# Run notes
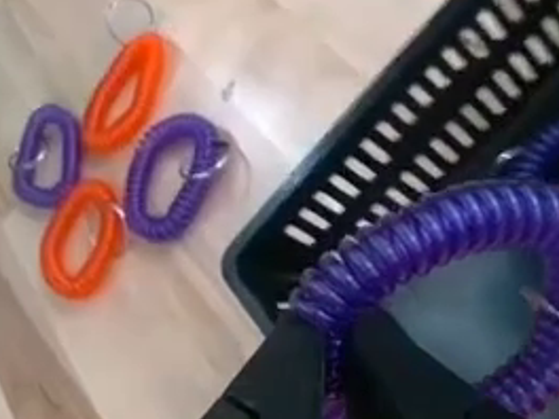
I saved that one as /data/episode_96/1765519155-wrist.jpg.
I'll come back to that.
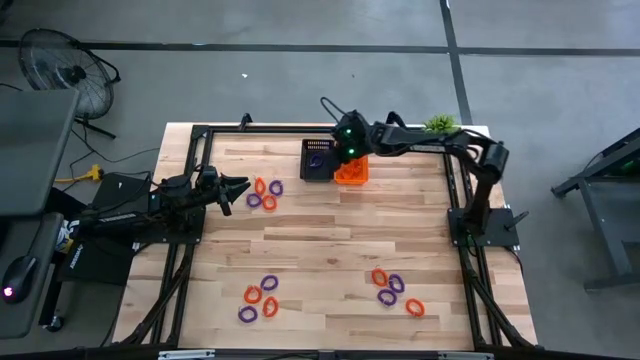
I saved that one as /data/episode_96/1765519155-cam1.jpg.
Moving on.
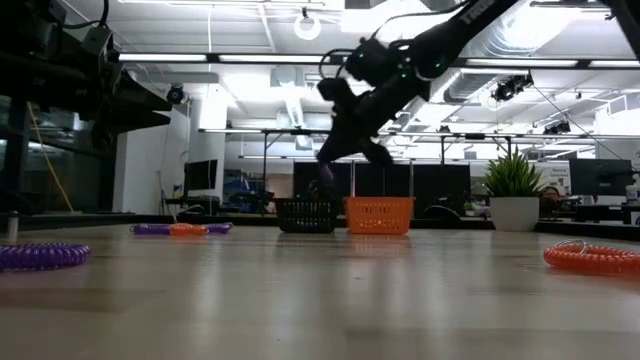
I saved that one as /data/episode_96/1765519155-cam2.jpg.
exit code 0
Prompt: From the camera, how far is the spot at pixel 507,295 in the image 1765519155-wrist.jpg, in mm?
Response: Around 209 mm.

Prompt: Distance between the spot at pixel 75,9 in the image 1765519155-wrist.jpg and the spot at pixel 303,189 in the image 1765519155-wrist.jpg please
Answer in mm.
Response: That's roughly 232 mm.

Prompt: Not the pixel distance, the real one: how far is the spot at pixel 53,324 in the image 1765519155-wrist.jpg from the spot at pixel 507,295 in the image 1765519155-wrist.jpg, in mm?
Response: Just about 207 mm.

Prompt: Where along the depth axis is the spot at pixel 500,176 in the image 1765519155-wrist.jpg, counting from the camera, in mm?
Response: Estimated at 217 mm.

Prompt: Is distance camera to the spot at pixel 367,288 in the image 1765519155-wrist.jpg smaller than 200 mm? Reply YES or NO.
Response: YES

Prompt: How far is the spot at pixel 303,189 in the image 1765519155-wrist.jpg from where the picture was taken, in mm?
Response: 200 mm.

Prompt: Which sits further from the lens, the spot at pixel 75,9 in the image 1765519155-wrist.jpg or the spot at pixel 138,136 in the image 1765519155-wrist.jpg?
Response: The spot at pixel 75,9 in the image 1765519155-wrist.jpg sits farther back.

